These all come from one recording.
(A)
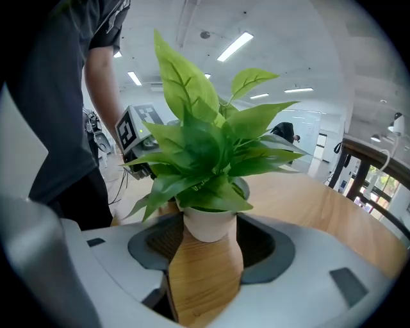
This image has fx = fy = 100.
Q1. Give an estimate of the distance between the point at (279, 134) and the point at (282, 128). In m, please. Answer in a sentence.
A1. The straight-line distance between the point at (279, 134) and the point at (282, 128) is 0.10 metres.

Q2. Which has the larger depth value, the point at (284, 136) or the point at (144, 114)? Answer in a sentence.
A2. For the point at (284, 136) versus the point at (144, 114), the deeper object is the point at (284, 136).

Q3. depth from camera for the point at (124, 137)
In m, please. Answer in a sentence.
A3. The point at (124, 137) appears at a camera distance of 0.14 metres.

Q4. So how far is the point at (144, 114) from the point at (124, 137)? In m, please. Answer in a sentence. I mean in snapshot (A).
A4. Taking depth into account, the point at (144, 114) and the point at (124, 137) are 0.06 metres apart.

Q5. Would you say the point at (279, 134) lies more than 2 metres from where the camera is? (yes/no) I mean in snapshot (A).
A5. No.

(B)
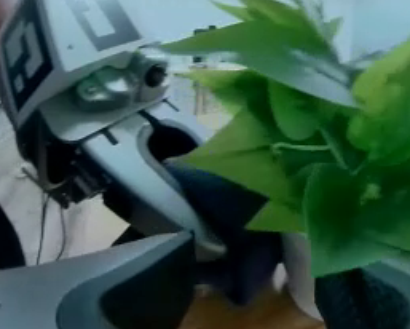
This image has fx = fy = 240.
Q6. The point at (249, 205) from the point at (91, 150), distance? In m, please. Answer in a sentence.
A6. A string stretched from the point at (249, 205) to the point at (91, 150) would measure 0.10 metres.

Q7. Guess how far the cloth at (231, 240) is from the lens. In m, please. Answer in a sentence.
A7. Along the camera's viewing axis, the cloth at (231, 240) is 0.14 metres out.

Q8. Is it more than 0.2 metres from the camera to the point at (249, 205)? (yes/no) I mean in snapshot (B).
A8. No.

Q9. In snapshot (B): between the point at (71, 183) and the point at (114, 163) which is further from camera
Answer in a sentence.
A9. Comparing the point at (114, 163) and the point at (71, 183), the more distant object is the point at (71, 183).

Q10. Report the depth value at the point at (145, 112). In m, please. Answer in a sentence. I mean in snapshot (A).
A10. The camera sees the point at (145, 112) at a depth of 0.15 metres.

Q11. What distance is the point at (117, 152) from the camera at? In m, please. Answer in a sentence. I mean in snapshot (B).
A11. The point at (117, 152) has a depth from the camera of 0.15 metres.

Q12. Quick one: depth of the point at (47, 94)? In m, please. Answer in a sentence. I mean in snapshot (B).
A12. The camera sees the point at (47, 94) at a depth of 0.12 metres.

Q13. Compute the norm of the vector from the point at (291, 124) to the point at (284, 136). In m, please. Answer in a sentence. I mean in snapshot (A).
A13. The real-world distance between the point at (291, 124) and the point at (284, 136) is approximately 0.26 metres.

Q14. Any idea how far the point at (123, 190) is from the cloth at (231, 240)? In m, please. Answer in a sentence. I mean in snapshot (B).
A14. Measured in 3D, the distance from the point at (123, 190) to the cloth at (231, 240) is 0.07 metres.

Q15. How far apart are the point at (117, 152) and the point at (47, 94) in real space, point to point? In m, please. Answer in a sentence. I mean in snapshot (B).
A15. The 3D distance between the point at (117, 152) and the point at (47, 94) comes to 0.05 metres.

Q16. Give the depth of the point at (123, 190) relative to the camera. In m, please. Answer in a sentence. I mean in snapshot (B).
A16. The range from the camera to the point at (123, 190) is 0.14 metres.

